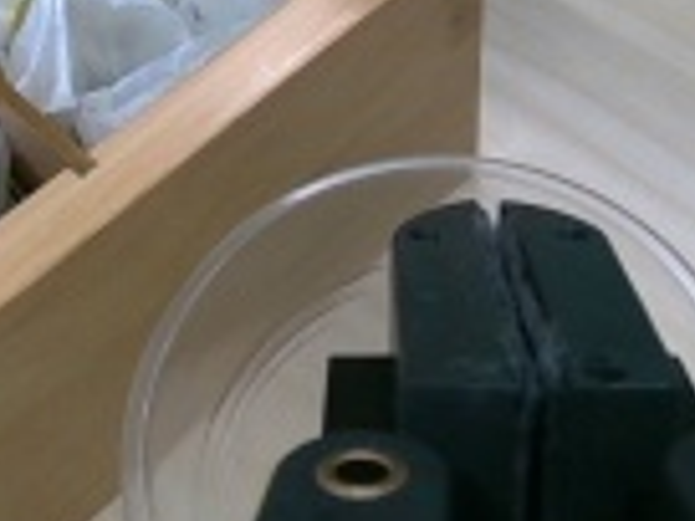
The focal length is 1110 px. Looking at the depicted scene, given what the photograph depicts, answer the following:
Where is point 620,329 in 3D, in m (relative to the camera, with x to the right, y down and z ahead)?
(0.023, 0.006, 0.091)

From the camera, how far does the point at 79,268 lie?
16.6 cm

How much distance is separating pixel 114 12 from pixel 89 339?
0.188 feet

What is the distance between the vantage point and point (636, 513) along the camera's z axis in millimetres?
81

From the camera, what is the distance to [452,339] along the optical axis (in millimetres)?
91

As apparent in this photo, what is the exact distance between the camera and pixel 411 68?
20.4cm

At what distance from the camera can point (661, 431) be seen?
0.269 ft

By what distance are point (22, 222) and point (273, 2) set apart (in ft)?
0.262

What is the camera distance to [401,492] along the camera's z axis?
73 millimetres

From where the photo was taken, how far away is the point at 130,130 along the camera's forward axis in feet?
0.564

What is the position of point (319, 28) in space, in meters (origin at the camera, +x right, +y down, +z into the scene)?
(-0.004, -0.038, 0.180)

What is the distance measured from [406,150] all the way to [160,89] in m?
0.054

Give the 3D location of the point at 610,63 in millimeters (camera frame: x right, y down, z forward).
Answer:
(65, -48, 268)

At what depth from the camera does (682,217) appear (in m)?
0.244

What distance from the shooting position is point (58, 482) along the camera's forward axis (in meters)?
0.202
